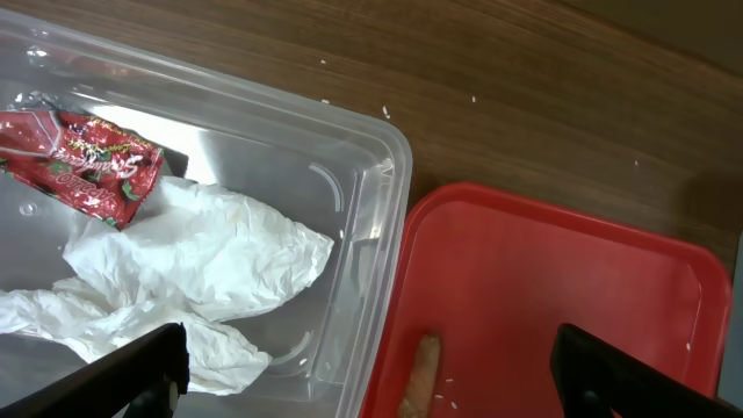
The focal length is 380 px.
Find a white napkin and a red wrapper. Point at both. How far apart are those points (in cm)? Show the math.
White napkin: at (199, 267), depth ≈ 23.3 cm
Red wrapper: at (86, 163), depth ≈ 23.4 cm
Difference across the image ≈ 9.7 cm
Depth difference = 23.4 - 23.3 = 0.1 cm
Distance = √(difference across the image² + depth difference²) = √(9.7² + 0.1²) = 9.7 cm
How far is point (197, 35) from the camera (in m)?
0.263
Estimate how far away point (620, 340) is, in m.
0.319
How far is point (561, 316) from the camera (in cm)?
30.9
